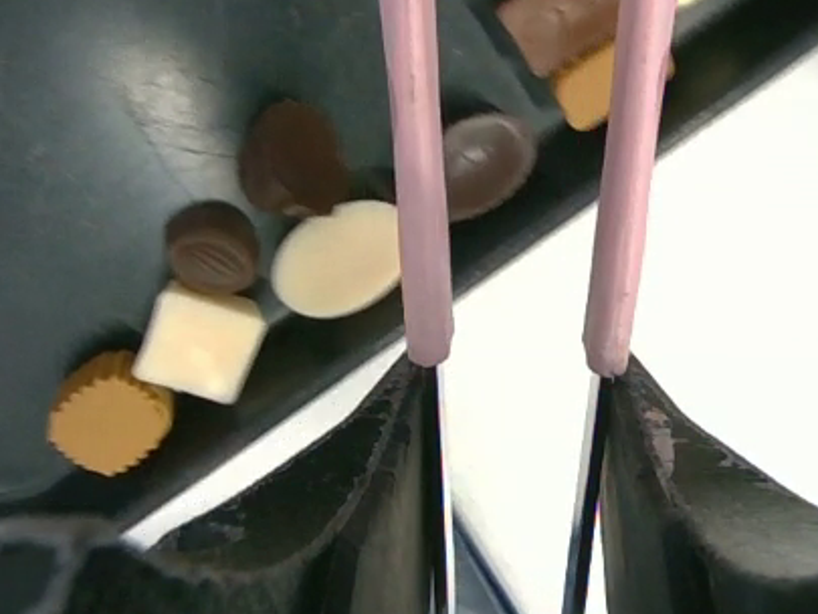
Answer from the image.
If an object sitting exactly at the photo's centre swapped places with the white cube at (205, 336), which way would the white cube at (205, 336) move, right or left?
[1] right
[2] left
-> 1
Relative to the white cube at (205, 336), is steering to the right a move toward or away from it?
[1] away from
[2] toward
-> 1
